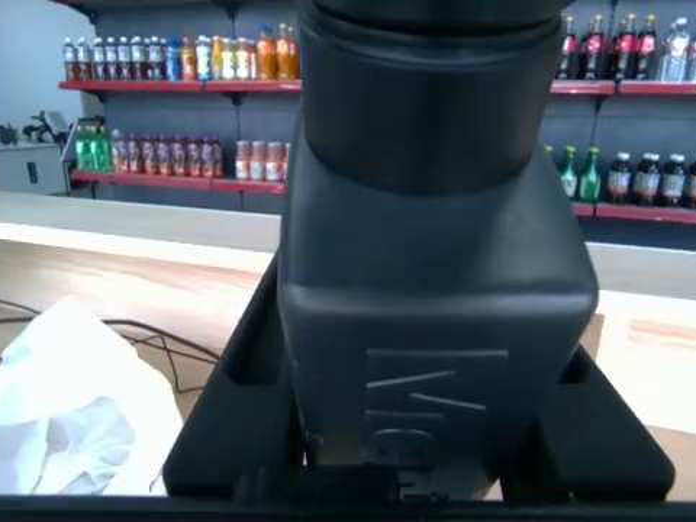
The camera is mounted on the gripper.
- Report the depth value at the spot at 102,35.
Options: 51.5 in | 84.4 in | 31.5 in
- 84.4 in
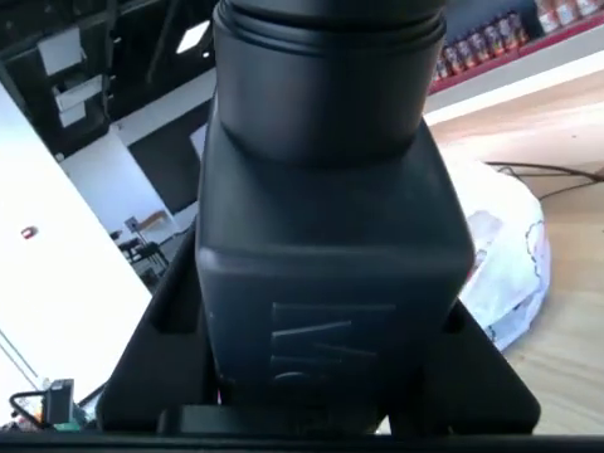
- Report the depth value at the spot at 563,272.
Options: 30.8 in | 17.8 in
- 17.8 in
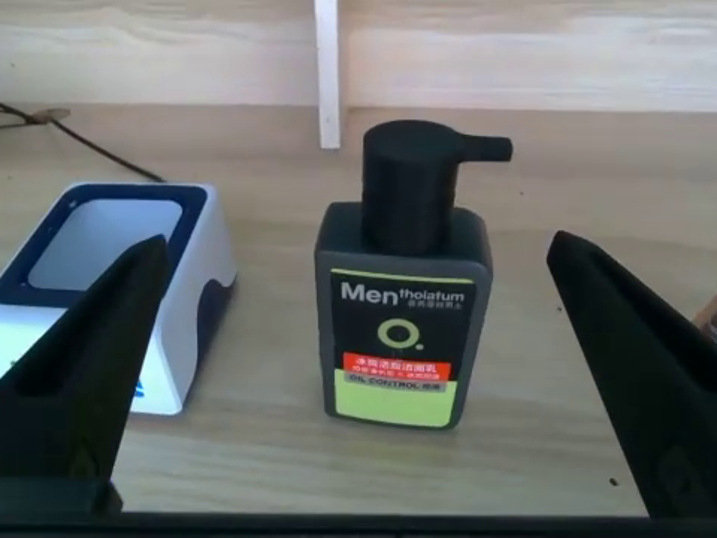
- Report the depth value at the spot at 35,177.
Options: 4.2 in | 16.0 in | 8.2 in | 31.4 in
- 16.0 in
